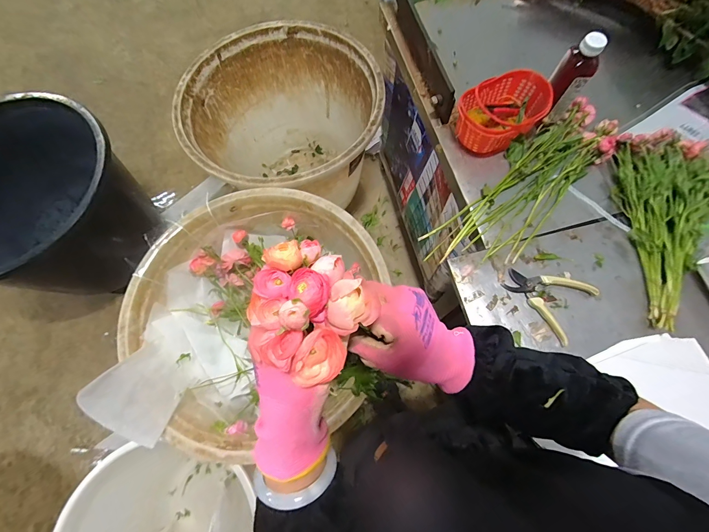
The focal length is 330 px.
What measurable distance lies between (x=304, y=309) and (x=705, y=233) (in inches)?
37.18

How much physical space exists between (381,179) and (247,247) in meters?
0.856

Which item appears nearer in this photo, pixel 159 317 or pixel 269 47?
pixel 159 317

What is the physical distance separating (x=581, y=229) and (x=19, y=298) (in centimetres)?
221.4

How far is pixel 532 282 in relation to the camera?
663mm

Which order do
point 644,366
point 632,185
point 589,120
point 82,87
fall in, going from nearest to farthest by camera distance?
point 644,366 → point 632,185 → point 589,120 → point 82,87

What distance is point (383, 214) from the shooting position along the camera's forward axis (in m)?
1.627

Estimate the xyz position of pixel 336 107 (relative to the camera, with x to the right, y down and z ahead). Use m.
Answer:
(-0.086, -0.756, 1.551)

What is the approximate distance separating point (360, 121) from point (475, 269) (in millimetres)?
1019

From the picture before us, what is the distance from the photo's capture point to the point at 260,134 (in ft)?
5.372

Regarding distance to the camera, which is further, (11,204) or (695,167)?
(11,204)

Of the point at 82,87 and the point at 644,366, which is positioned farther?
the point at 82,87

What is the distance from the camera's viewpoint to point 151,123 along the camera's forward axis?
1944mm

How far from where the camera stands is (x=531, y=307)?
651 mm

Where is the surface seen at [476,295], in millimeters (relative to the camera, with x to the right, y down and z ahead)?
(251, 61, 668)

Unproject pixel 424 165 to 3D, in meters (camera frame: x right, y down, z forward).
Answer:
(0.242, -0.349, 1.126)

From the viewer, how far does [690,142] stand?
76.2cm

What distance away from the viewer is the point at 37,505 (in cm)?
125.5

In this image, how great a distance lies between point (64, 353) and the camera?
1.445 metres

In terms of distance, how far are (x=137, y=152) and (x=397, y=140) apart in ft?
5.154

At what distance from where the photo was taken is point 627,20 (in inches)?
36.32

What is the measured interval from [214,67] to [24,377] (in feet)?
5.114

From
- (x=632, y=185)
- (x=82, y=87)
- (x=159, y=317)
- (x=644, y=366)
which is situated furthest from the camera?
(x=82, y=87)
